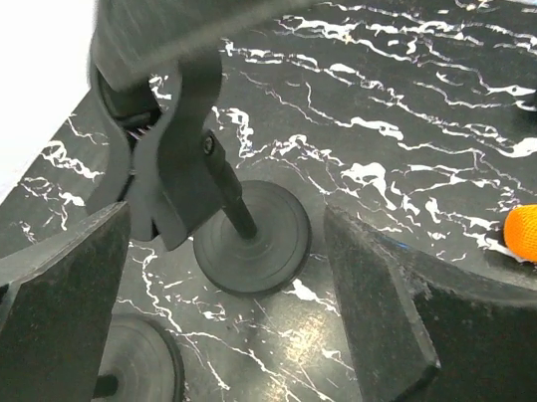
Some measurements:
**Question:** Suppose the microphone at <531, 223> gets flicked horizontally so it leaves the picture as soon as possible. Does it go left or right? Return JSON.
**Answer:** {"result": "right"}

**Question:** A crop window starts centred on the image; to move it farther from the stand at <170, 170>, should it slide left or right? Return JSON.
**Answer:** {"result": "right"}

